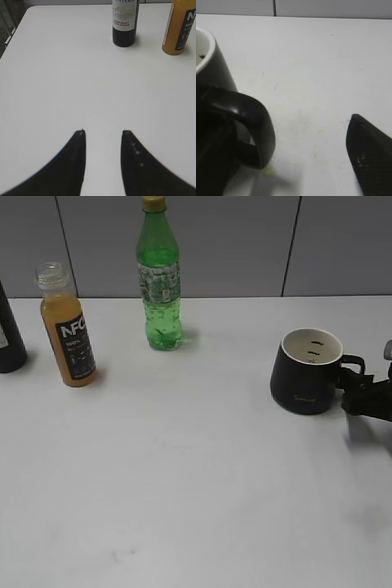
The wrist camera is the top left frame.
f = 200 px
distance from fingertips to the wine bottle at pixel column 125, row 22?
418 mm.

